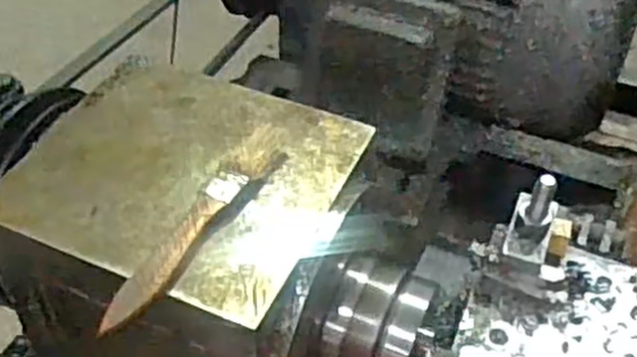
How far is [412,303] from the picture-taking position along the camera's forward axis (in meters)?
0.421

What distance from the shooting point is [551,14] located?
2.018 ft

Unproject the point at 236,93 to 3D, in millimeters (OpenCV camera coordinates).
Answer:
(-50, -52, 469)

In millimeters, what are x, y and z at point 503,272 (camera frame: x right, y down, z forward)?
(116, 59, 487)

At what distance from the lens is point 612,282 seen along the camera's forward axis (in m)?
0.497

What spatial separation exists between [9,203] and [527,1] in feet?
1.386

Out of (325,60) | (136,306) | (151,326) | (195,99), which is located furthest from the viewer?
(325,60)

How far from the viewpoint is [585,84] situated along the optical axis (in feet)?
2.054

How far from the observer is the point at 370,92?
63.0cm

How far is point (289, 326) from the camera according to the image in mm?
384

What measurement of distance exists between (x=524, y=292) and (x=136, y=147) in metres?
0.251

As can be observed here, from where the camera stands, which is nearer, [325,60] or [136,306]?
[136,306]

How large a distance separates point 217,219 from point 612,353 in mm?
251

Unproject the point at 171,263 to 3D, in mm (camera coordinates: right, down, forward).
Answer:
(-72, 41, 374)

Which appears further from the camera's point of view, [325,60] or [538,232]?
[325,60]

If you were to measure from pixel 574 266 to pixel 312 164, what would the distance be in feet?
0.640

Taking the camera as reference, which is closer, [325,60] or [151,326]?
[151,326]

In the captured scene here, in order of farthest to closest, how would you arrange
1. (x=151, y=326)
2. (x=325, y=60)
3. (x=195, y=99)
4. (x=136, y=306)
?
1. (x=325, y=60)
2. (x=195, y=99)
3. (x=151, y=326)
4. (x=136, y=306)

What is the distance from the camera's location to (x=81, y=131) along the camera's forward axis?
17.79 inches

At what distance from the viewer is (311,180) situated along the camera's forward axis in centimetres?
42.2

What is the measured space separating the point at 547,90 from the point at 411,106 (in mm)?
113

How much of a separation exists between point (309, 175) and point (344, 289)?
6.6 cm

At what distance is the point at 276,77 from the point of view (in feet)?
3.210
